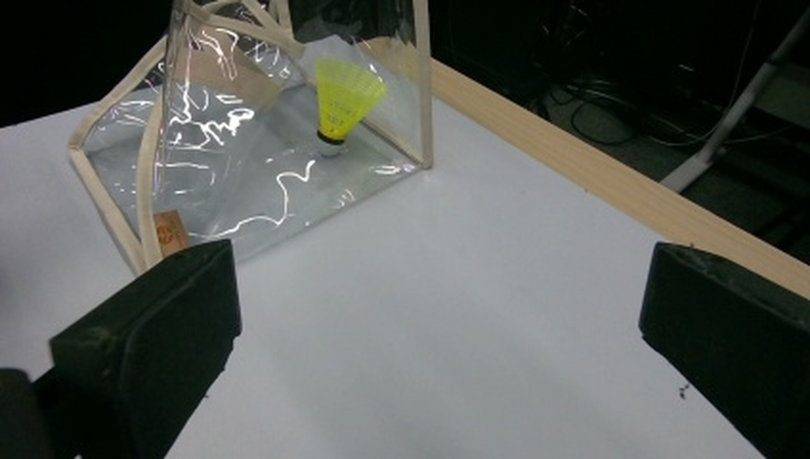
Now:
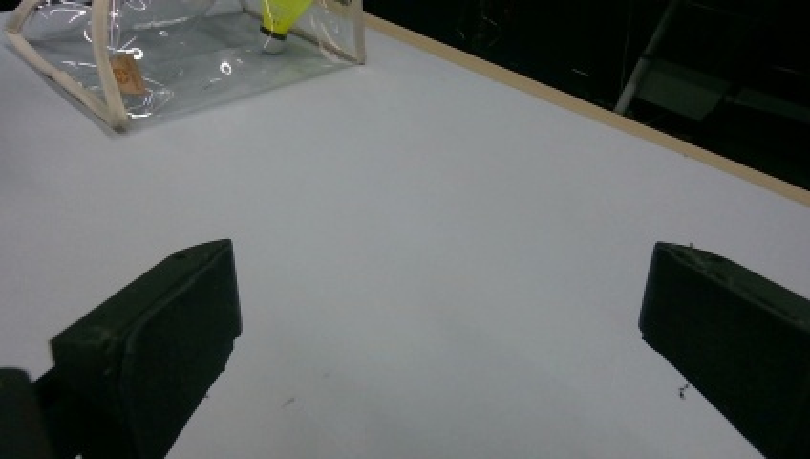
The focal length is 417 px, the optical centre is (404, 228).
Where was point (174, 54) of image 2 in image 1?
[227, 164]
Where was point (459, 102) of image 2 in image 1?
[540, 234]
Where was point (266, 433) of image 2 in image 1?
out of view
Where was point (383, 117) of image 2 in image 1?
[448, 267]
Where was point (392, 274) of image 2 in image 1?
out of view
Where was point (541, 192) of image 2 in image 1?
[639, 412]
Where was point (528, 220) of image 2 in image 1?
out of view
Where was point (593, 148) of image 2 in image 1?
hidden
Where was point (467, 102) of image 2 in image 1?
[550, 233]
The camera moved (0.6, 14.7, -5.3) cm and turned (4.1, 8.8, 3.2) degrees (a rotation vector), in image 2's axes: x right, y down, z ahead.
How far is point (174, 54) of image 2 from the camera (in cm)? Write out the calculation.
Match in image 1: (227, 164)
Lens distortion: small
Without the rotation = (227, 164) rotated by (-4.1, -8.8, -3.2) degrees = (144, 203)
Parallax in y = 203 - 54 = 149 px
Pixels from centre = 203 - 228 = -25 px
Depth = (focal length · move down - pixels from centre · move ahead) / parallax = (417 · 14.7 - (-25) · (-5.3)) / 149 = (6129.9 - 132.5) / 149 = 5997.4 / 149 = 40.3 cm
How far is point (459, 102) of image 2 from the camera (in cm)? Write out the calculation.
Match in image 1: (540, 234)
Lens distortion: small
Without the rotation = (540, 234) rotated by (-4.1, -8.8, -3.2) degrees = (473, 258)
Parallax in y = 258 - 102 = 156 px
Pixels from centre = 258 - 228 = 30 px
Depth = (focal length · move down - pixels from centre · move ahead) / parallax = (417 · 14.7 - 30 · (-5.3)) / 156 = (6129.9 - (-159)) / 156 = 6288.9 / 156 = 40.3 cm
